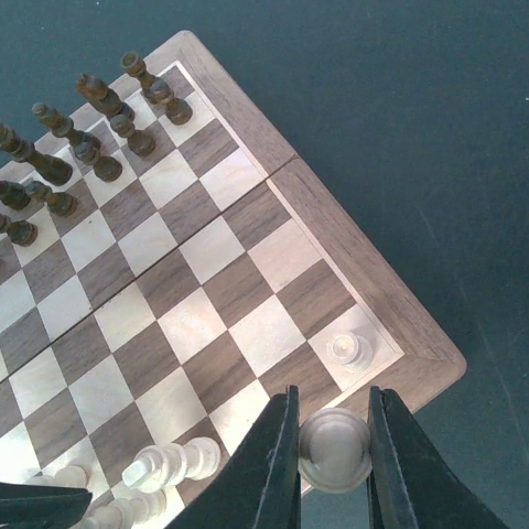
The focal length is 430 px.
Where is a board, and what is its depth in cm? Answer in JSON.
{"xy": [198, 281], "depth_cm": 23.3}
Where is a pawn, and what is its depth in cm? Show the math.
Position in the image: (140, 142)
Edge pixels: (115, 116), (150, 152)
Size in pixels = sqrt((150 - 115)^2 + (152 - 116)^2) = 50 px
Actual size ≈ 2.8 cm
Depth = focal length * actual size / size in pixels = 430 * 2.8 / 50 = 24.1 cm
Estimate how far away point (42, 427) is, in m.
0.229
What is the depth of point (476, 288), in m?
0.223
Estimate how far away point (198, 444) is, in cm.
19.9
